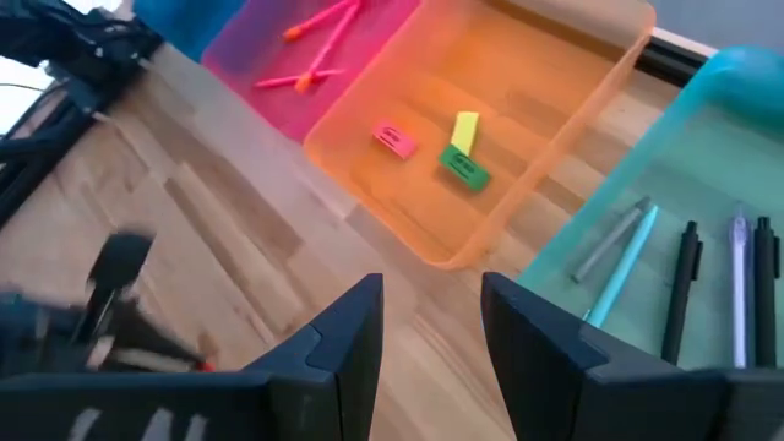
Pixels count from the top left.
sideways + vertical offset from gripper axis to the yellow eraser @ x=467, y=121
=> Go 5.3 centimeters to the right and 1.1 centimeters up.
Is the orange bin @ x=523, y=61 to the gripper's left or to its right?
=> The orange bin @ x=523, y=61? right.
Along the gripper's pointing direction, how far is the fingertip plane from the black pen @ x=690, y=252?
=> Still 16.6 centimeters.
Estimate the vertical offset, in the gripper's frame, from the end-effector axis to the orange bin @ x=523, y=61.
=> Nudge it 6.6 centimeters up.
From the tips of the fingers, how far forward along the approach axis is the orange bin @ x=523, y=61?
=> 32.3 centimeters.
Is the green eraser @ x=456, y=161 left or right of the gripper, and by how much?
=> About 4.1 centimeters to the right, I think.
What's the depth of the green eraser @ x=456, y=161 in this frame?
=> It's roughly 36.7 centimeters from the lens.
